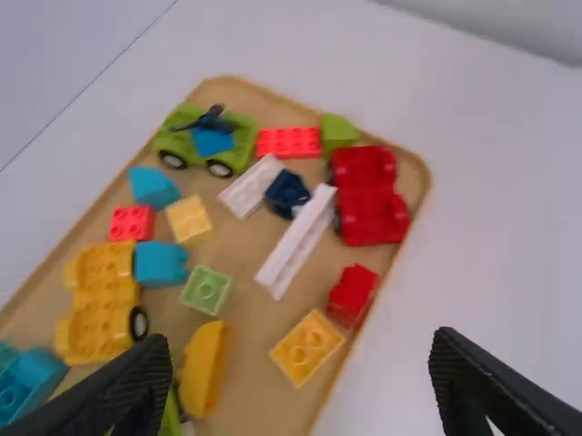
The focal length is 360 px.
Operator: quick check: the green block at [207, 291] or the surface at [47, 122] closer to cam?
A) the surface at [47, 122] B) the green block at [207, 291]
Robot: B
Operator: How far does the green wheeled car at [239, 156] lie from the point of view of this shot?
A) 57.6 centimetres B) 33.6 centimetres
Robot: B
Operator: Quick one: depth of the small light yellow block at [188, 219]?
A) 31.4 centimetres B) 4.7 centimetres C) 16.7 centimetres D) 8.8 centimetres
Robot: A
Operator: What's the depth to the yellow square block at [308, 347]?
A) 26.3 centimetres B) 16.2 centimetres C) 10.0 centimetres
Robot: A
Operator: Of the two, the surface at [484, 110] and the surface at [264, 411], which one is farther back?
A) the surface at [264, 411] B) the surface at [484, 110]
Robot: B
